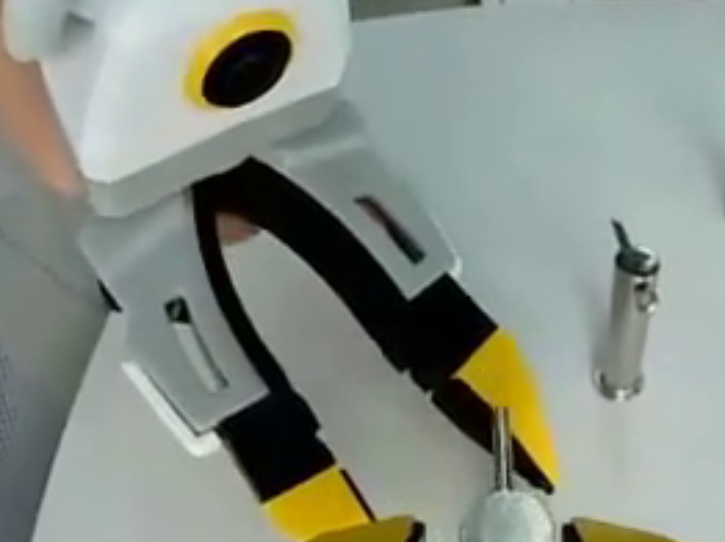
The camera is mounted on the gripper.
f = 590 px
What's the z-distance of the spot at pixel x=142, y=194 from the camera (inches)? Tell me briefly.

5.4 inches or so.

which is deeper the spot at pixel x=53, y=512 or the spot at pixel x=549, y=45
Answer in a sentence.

The spot at pixel x=549, y=45 is further away.

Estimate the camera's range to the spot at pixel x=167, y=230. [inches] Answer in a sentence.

I'd estimate 5.8 inches.

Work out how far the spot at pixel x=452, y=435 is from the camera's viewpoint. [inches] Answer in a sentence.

The camera is 7.8 inches from the spot at pixel x=452, y=435.

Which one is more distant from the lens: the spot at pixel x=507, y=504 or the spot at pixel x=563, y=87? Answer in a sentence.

The spot at pixel x=563, y=87, it's more distant.

